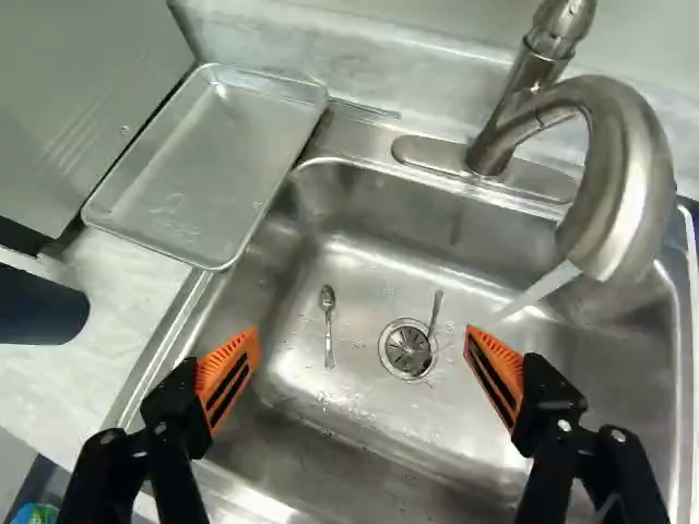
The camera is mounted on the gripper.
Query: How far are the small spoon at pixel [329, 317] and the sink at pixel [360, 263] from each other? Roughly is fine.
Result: approximately 0.13 m
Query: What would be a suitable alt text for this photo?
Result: A gripper with orange-tipped fingers reaches over a stainless steel sink with utensils in it.
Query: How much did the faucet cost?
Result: The photo can't show what the faucet cost, so I can't tell.
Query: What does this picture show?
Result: It shows a metal sink seen from above, with a spoon and another utensil near the drain, a curved faucet, a metal tray beside the basin, and two orange-and-black gripper fingers in the foreground.
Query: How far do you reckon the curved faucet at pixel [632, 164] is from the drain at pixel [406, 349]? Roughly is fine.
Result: approximately 0.43 m
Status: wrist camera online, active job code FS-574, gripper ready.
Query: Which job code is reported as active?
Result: The active job code is FS-574.
